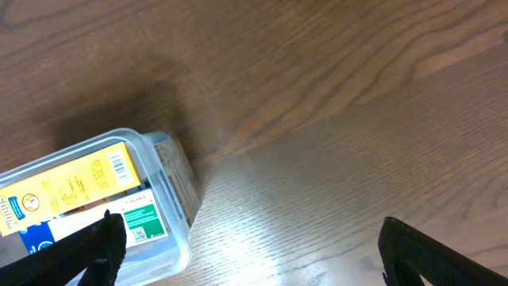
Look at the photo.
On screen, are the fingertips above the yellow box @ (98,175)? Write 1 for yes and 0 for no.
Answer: 0
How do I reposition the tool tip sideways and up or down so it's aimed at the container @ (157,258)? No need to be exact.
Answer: left by 4 inches / down by 6 inches
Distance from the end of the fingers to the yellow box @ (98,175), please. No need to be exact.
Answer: approximately 7 inches
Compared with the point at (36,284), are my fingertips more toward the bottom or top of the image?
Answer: top
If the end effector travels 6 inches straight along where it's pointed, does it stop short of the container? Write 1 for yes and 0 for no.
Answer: 0
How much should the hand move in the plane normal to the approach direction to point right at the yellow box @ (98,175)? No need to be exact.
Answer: left by 5 inches / down by 2 inches
